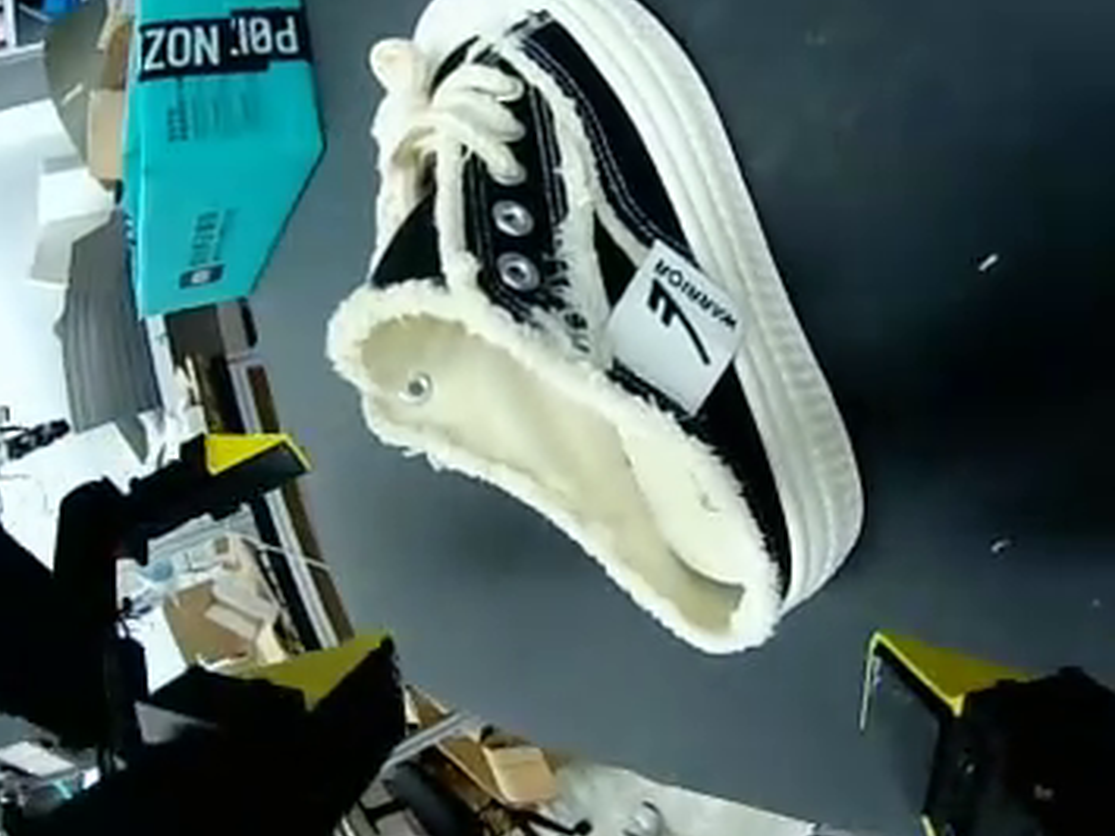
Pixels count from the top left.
<question>I need to know which of the shoe at (582, 347) and the teal shoebox at (218, 127) is farther from the camera. Answer in a sentence.</question>
<answer>Of the shoe at (582, 347) and the teal shoebox at (218, 127), the one with the larger depth is the teal shoebox.</answer>
<question>Would you mind estimating how wide the shoe at (582, 347) is? Answer in a sentence.</question>
<answer>The real-world width of the shoe at (582, 347) is close to 0.140 m.</answer>
<question>How far off is the teal shoebox at (218, 127) from the shoe at (582, 347)? Answer in a sentence.</question>
<answer>In the real scene, the shoe at (582, 347) and the teal shoebox at (218, 127) are separated by 0.403 m, point to point.</answer>
